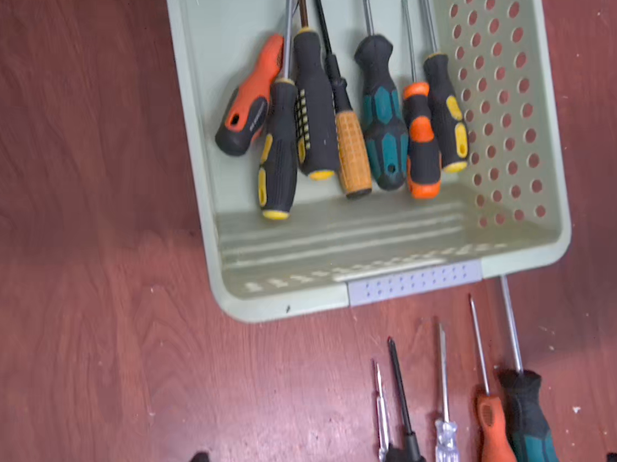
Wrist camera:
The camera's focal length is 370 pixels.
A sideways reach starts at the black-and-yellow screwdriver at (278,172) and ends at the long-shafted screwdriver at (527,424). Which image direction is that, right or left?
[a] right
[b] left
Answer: a
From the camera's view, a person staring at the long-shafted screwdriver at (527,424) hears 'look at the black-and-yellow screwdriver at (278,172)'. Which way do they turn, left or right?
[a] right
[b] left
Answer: b
